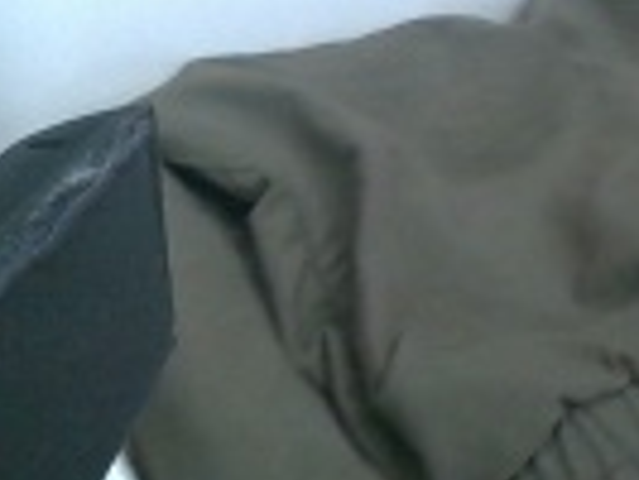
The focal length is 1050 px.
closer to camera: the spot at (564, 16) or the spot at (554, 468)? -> Of the spot at (564, 16) and the spot at (554, 468), the shallower in depth is the spot at (554, 468).
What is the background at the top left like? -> Plain and whitish
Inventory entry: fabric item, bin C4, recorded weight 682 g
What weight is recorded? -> 682 g
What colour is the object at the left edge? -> Dark grey
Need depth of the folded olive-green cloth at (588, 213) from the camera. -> The depth of the folded olive-green cloth at (588, 213) is 257 mm.
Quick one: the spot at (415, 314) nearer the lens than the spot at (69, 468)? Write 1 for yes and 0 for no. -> 0
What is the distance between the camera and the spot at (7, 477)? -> The spot at (7, 477) sits 76 mm from the camera.
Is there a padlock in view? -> No
